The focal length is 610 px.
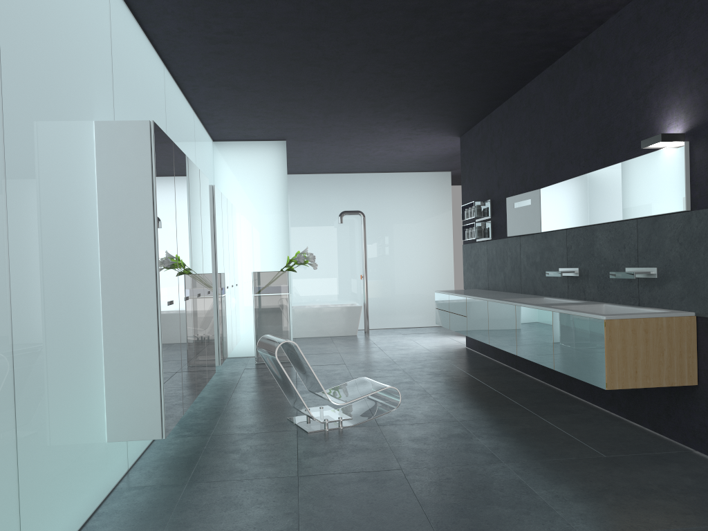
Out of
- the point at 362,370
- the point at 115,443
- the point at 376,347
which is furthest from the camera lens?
the point at 376,347

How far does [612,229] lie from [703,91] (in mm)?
1598

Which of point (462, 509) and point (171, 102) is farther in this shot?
point (171, 102)

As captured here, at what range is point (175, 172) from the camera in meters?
4.99

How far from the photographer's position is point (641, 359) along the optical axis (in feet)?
15.2

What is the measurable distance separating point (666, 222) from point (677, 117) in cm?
83

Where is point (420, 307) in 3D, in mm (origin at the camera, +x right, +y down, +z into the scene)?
(1606, 692, 14914)

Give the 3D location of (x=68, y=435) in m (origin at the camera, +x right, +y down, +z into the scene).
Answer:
(-1.65, 0.91, 3.53)

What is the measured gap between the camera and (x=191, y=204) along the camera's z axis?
5.69 metres

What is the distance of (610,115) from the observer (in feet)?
19.2

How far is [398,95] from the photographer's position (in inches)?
323

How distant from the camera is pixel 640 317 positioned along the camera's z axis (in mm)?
4635

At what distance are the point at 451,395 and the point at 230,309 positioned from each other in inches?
139

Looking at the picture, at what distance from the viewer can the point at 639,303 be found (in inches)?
214

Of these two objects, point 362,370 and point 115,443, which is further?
point 362,370

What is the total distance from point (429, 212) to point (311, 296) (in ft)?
11.6

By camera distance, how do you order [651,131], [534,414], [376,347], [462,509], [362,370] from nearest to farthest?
1. [462,509]
2. [651,131]
3. [534,414]
4. [362,370]
5. [376,347]

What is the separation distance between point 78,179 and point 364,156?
30.1 feet

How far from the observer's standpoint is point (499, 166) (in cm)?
900

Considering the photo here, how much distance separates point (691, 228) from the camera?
4691 millimetres

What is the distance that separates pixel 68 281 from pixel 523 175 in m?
6.12

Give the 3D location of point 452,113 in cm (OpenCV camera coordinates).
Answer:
(148, -250, 923)

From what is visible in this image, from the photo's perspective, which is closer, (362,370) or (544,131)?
(544,131)
